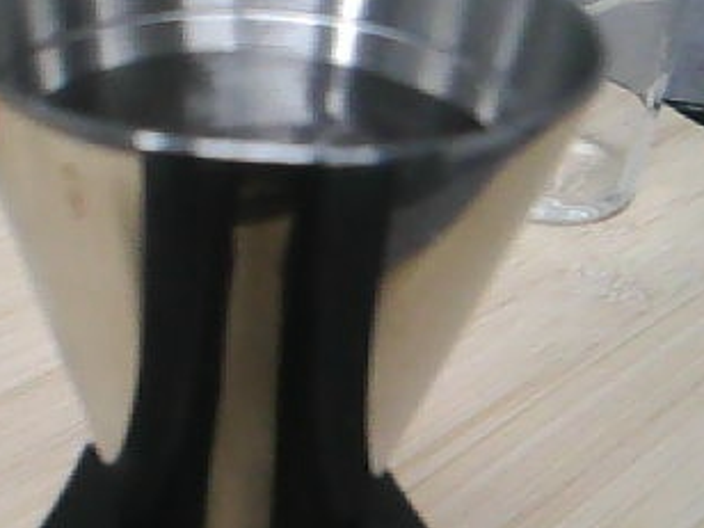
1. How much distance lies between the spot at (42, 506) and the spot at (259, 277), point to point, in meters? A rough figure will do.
Looks like 0.14 meters.
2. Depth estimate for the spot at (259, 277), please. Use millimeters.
The spot at (259, 277) sits about 68 millimeters away.
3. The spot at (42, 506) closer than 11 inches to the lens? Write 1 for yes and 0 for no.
1
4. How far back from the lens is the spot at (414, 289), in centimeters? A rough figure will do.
The depth is 7 centimeters.
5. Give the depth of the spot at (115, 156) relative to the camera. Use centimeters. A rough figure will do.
It's roughly 6 centimeters from the lens.
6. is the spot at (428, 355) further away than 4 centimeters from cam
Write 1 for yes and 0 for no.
1
